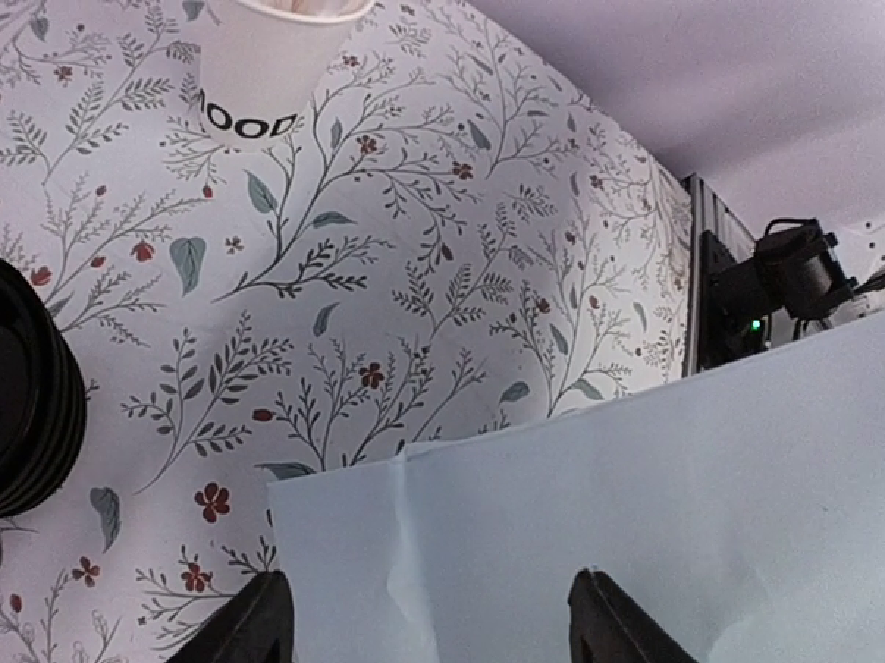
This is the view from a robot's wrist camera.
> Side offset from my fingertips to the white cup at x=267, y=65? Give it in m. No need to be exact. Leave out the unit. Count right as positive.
-0.08
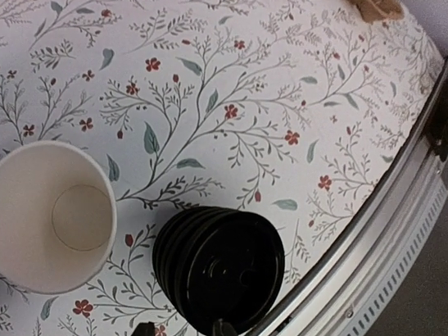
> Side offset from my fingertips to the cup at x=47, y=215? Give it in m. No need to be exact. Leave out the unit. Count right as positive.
-0.12
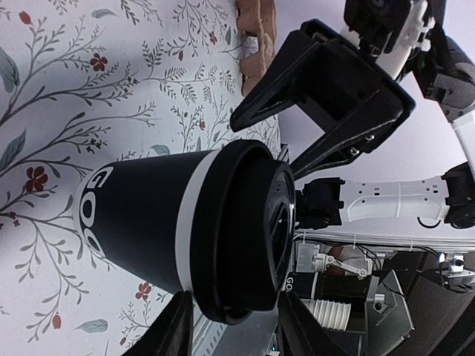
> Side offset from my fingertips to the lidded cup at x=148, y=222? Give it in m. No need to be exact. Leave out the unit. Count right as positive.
-0.03
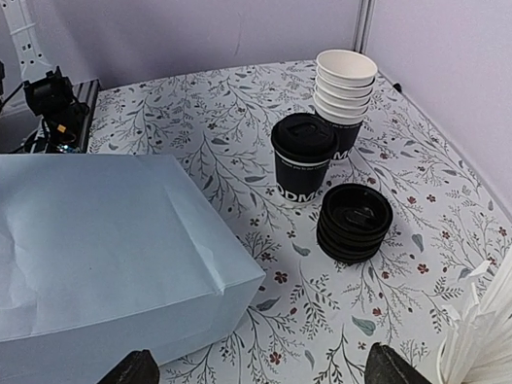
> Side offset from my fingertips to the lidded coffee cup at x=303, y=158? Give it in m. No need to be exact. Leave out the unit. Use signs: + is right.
0.06
